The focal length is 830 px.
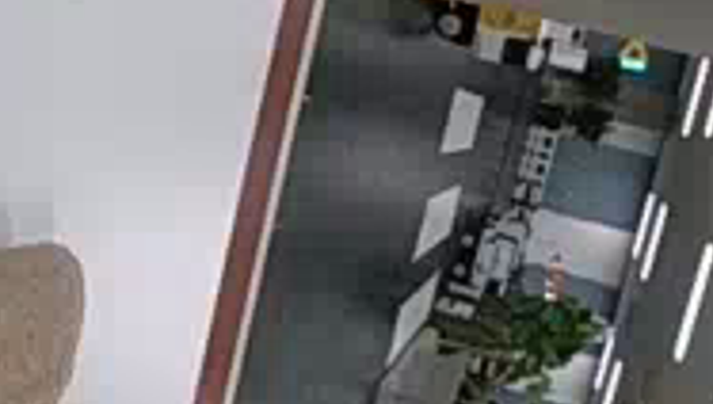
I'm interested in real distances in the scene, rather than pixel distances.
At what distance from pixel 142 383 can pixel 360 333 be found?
5.166 meters

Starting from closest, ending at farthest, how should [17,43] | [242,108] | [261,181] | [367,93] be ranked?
[17,43]
[242,108]
[261,181]
[367,93]

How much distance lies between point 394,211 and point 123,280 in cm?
524.9

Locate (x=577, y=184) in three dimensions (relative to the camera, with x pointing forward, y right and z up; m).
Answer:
(13.393, 3.676, 0.285)

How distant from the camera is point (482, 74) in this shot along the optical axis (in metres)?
7.822

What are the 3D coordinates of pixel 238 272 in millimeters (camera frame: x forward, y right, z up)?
(3210, -440, -269)

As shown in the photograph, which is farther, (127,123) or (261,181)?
(261,181)

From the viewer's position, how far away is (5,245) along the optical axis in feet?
1.252

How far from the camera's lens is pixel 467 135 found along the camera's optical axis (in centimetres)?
771.2

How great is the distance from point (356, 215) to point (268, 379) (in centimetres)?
118.7

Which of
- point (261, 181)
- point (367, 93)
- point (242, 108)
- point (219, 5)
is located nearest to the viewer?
point (219, 5)

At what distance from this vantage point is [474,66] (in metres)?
7.257

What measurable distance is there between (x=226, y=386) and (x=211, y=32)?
3.031 m

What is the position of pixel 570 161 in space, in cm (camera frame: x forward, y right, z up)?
(1335.7, 353.8, 66.1)

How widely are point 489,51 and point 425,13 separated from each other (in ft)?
1.585

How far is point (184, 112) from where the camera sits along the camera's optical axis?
0.507m

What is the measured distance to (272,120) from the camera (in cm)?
307.9

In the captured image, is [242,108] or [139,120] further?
[242,108]

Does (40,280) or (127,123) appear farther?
(127,123)

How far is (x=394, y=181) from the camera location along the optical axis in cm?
547.6

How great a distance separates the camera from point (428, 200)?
676.1 cm

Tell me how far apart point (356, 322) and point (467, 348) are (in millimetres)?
3605

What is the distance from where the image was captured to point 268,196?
3.241 m
